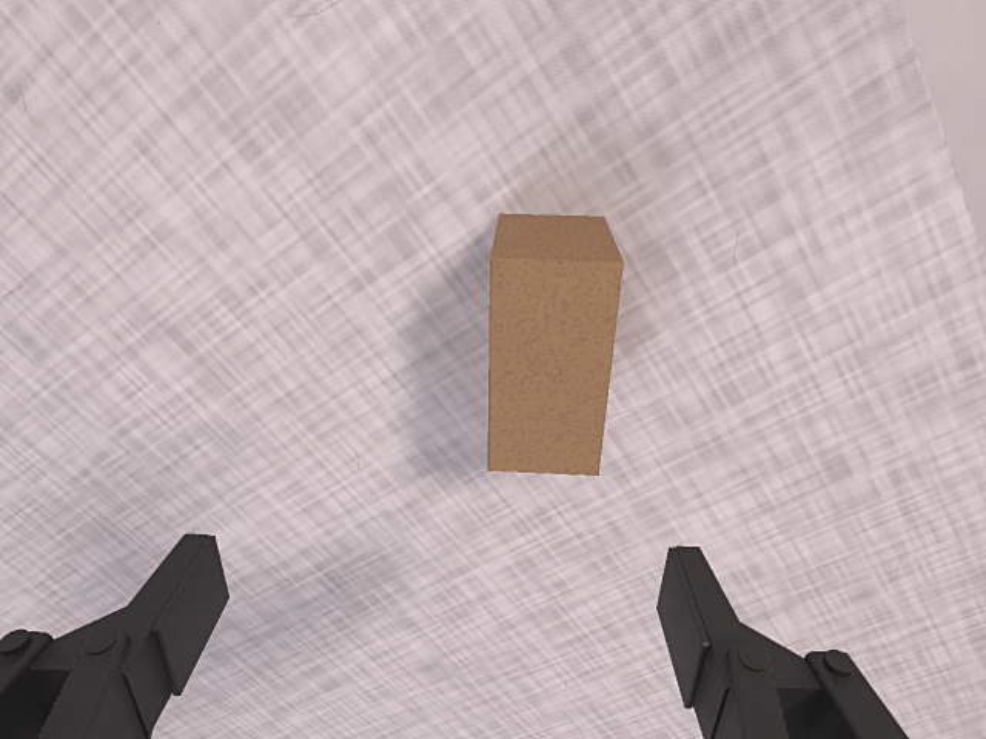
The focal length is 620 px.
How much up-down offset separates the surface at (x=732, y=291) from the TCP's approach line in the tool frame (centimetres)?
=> 1.4 centimeters up
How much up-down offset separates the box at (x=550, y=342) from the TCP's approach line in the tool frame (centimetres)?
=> 1.7 centimeters up
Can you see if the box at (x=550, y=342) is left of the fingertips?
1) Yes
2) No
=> 2)
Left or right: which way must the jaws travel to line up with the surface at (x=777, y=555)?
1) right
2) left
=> 1)
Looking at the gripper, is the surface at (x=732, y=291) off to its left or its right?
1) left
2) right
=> 2)
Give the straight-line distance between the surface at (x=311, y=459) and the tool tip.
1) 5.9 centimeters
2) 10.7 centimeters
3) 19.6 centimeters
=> 3)
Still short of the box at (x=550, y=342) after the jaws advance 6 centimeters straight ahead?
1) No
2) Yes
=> 2)
